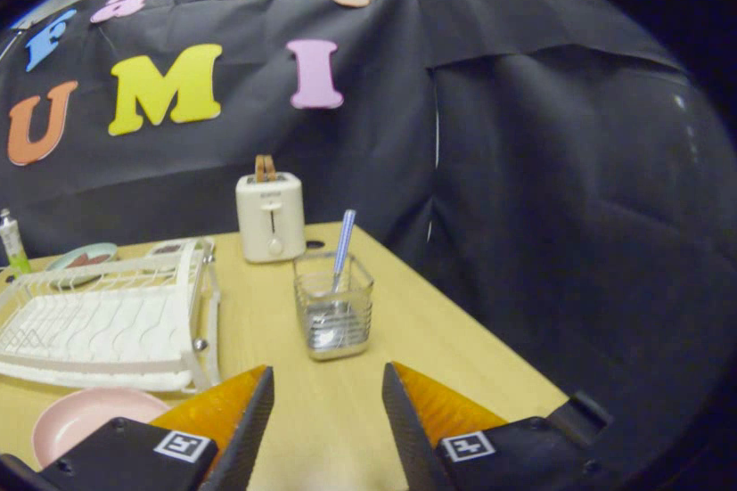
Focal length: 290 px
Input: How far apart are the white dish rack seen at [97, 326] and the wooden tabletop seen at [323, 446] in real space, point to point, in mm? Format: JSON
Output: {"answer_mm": 365}
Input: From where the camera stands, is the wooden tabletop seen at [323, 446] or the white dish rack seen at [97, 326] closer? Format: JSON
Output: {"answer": "wooden tabletop"}
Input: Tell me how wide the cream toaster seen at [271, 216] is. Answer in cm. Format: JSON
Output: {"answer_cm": 12}
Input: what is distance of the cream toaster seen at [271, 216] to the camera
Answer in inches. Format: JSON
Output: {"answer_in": 19}
